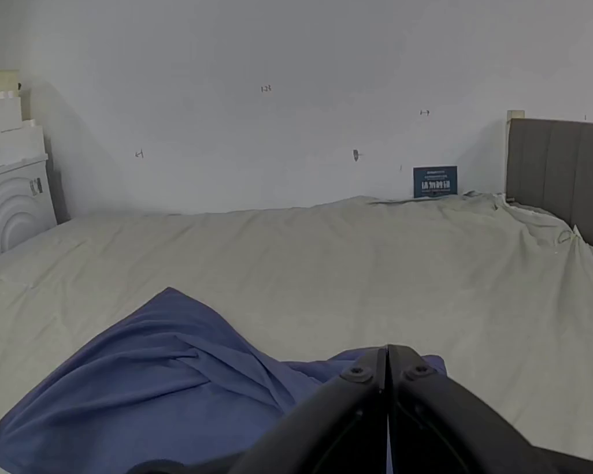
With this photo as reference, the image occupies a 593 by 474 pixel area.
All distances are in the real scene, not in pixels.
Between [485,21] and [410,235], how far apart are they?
92.9 centimetres

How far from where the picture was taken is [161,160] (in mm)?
1396

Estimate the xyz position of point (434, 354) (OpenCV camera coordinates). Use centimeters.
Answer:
(18.0, 16.6, 40.5)

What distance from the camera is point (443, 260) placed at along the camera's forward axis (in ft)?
2.095

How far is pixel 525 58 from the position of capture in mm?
927

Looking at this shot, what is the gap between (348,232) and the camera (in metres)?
0.891

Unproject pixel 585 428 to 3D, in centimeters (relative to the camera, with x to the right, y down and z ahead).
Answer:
(28.8, 22.5, 21.8)

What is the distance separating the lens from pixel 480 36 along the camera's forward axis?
94.7 cm

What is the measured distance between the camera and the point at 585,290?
1.335 ft

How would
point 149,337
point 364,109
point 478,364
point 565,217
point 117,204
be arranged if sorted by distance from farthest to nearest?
point 117,204
point 364,109
point 565,217
point 149,337
point 478,364

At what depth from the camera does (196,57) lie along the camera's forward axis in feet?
3.980

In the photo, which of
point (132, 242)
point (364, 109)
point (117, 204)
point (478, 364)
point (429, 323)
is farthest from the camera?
point (117, 204)

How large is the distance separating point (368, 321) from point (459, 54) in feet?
3.508

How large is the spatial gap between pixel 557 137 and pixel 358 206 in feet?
2.268

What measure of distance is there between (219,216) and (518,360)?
1.097 meters

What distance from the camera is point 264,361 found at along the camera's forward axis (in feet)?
1.385

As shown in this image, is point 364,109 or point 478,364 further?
point 364,109

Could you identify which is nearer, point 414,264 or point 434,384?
point 434,384

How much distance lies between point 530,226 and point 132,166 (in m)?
1.591

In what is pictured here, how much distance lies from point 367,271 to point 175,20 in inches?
51.26

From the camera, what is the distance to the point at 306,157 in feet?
4.137

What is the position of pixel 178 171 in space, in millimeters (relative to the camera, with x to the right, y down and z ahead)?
(-529, -272, 1394)
